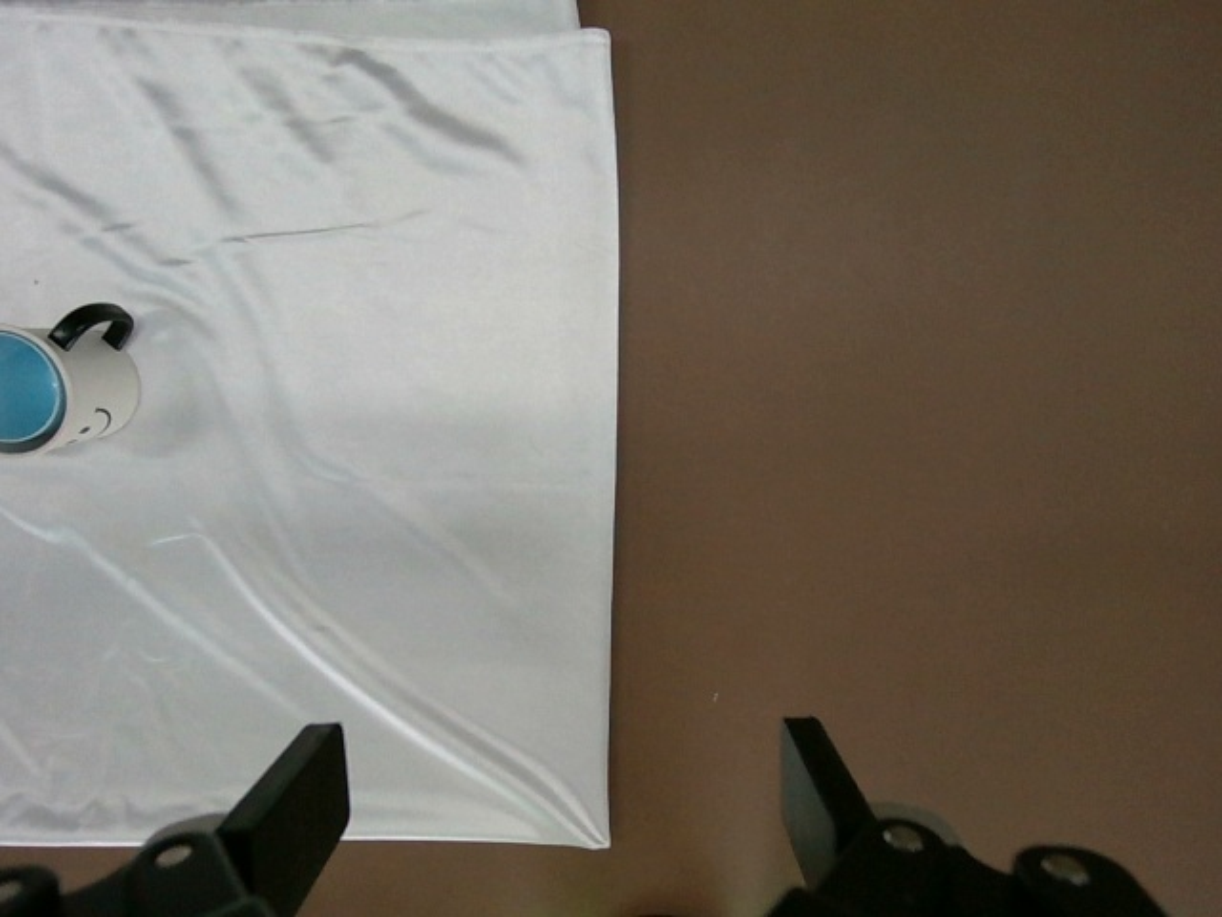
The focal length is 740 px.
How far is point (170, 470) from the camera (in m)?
0.61
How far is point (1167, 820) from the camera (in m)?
0.67
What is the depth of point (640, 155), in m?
0.56
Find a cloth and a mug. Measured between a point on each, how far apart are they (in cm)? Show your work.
Cloth: pixel (382, 289), depth ~ 58.0 cm
Mug: pixel (107, 398), depth ~ 56.0 cm
Gap across the image ~ 22.3 cm
Depth gap = 58.0 - 56.0 = 2.0 cm
Straight-line distance = sqrt(gap across the image**2 + depth gap**2) = sqrt(22.3**2 + 2.0**2) = 22.4 cm
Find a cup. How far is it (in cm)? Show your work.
Position in the image: (23, 386)
Opposite edges: (60, 322), (72, 441)
Apparent span = sqrt((72 - 60)**2 + (441 - 322)**2) = 120 px
Physical span ~ 8.5 cm
Depth = focal length * physical span / apparent span = 740 * 8.5 / 120 = 52.4 cm
